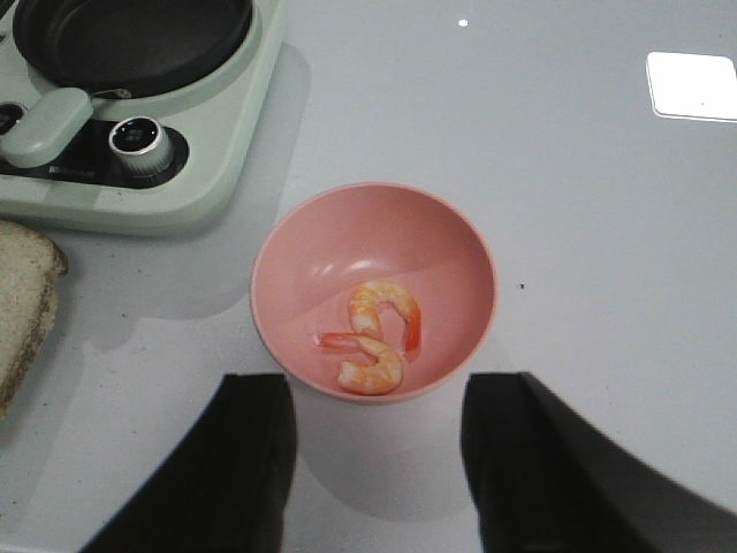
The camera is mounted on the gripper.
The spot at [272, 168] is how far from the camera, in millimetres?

426 mm

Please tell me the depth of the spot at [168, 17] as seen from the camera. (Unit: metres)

0.43 m

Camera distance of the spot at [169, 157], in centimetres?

35 cm

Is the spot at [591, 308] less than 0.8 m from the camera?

yes

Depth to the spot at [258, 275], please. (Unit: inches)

12 in

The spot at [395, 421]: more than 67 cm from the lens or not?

no

